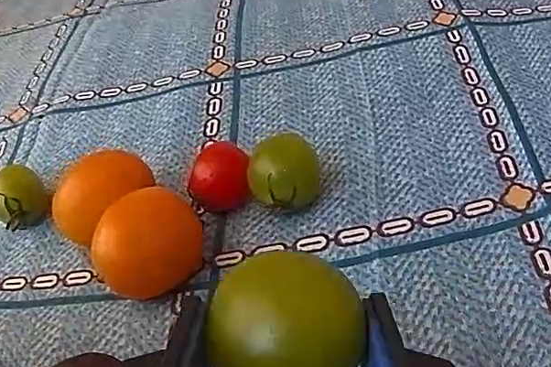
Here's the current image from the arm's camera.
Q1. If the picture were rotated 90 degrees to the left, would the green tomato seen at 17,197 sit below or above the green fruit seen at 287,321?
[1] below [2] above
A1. 1

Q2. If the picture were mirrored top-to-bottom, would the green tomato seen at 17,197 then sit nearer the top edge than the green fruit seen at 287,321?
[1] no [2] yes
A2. 1

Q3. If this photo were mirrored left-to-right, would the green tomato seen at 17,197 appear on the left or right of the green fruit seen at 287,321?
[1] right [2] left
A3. 1

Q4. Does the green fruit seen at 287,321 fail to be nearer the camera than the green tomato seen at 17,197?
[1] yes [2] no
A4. 2

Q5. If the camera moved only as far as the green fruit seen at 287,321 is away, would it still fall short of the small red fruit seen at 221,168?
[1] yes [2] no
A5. 1

